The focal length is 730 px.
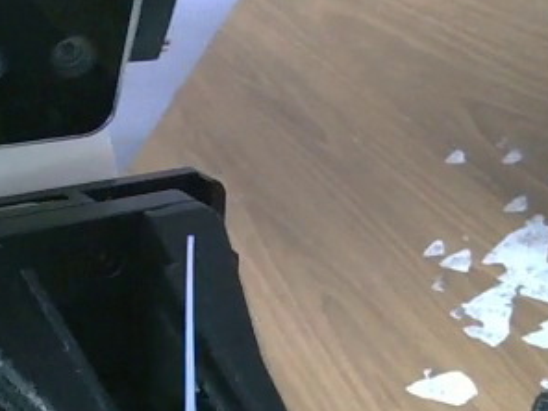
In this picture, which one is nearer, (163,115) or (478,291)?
(478,291)

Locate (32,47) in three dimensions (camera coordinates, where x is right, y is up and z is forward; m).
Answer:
(-0.045, 0.030, 0.132)

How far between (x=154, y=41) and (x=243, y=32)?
19.74 inches

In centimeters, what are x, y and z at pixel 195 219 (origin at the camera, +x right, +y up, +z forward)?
(-1.7, -0.3, 15.3)

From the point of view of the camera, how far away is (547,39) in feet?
1.272

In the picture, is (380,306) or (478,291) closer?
(478,291)

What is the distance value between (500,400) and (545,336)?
0.110 feet

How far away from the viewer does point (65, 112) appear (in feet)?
0.488

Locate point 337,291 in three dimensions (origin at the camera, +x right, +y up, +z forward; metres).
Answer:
(0.036, -0.050, 0.422)

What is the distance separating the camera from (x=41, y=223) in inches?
5.63

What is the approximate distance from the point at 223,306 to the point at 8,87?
5.9 centimetres

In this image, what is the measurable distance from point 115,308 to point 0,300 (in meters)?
0.031

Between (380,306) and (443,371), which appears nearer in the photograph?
(443,371)

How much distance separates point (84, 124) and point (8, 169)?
2.0 cm

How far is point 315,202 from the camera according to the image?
47.0 cm

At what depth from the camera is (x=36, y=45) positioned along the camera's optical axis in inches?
5.21

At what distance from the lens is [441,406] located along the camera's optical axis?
340 millimetres

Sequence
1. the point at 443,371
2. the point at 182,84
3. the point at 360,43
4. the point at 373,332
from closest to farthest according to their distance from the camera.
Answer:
the point at 443,371
the point at 373,332
the point at 360,43
the point at 182,84

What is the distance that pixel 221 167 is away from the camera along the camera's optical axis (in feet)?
1.889

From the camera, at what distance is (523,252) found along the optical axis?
1.132 feet

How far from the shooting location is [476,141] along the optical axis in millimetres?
393

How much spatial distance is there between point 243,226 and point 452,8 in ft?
0.645

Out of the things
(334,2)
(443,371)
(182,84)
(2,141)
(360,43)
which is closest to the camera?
(2,141)
